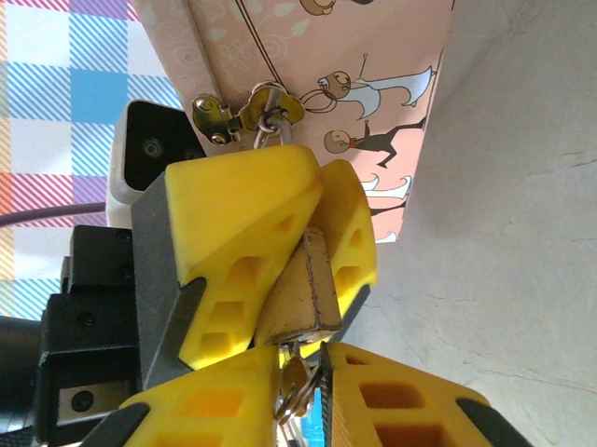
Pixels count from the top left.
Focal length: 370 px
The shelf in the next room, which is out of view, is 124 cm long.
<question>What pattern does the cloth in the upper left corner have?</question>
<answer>Multicoloured checks with fine diagonal stripes</answer>
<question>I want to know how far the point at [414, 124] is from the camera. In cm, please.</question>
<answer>I'd estimate 12.8 centimeters.</answer>
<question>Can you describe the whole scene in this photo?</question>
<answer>Yellow gripper fingers with black parts hold a small tan-brown object, with metal rings and clasps nearby. Behind them is a pink item printed with cartoon figures, lying by a multicoloured checked cloth. A plain grey surface fills the right side.</answer>
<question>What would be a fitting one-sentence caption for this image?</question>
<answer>Yellow robotic gripper fingers grasp a small brown object beside a pink item decorated with cartoon figures.</answer>
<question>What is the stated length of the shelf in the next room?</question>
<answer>124 cm</answer>
